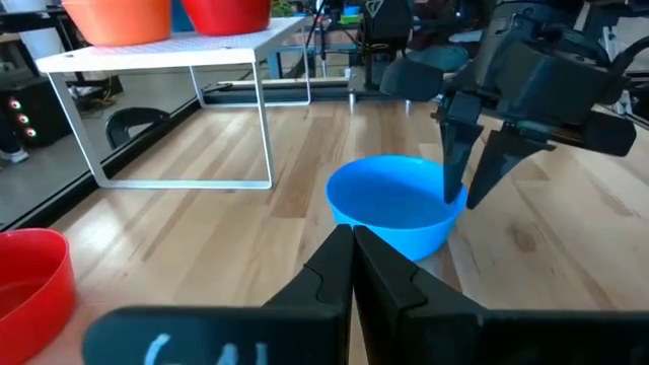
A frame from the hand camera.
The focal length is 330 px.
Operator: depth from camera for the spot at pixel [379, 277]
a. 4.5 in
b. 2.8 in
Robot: b. 2.8 in
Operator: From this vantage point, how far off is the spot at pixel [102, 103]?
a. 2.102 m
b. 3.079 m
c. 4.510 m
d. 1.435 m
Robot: b. 3.079 m
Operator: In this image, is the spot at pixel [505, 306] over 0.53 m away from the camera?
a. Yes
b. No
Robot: b. No
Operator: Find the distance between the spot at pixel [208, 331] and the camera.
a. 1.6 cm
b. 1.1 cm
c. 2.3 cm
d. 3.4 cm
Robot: d. 3.4 cm
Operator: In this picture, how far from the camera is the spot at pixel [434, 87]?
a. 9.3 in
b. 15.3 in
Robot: a. 9.3 in
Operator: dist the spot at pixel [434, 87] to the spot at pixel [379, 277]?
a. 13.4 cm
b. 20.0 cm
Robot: b. 20.0 cm
